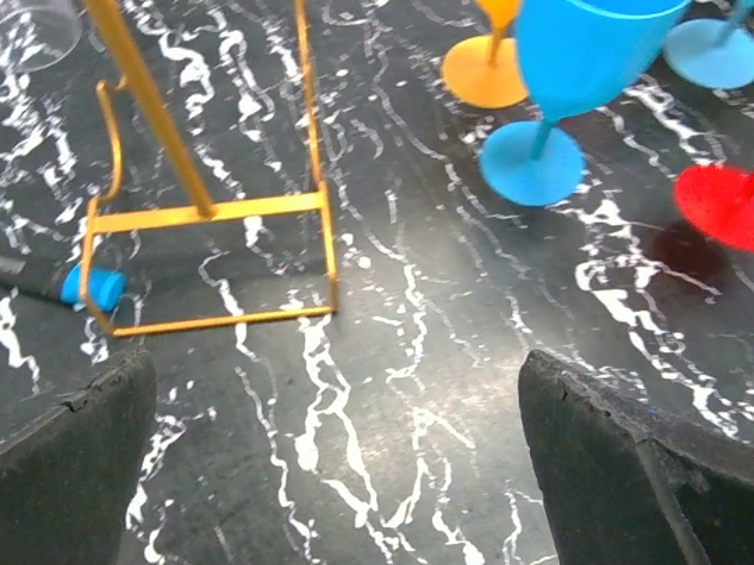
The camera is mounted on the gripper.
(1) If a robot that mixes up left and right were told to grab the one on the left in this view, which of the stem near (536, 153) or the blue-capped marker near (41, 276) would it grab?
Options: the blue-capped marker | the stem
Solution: the stem
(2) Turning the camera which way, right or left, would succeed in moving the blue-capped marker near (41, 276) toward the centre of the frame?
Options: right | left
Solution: left
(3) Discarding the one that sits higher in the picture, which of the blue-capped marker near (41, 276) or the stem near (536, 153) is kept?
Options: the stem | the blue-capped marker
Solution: the blue-capped marker
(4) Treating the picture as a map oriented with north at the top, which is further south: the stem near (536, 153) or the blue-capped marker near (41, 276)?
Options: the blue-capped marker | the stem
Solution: the blue-capped marker
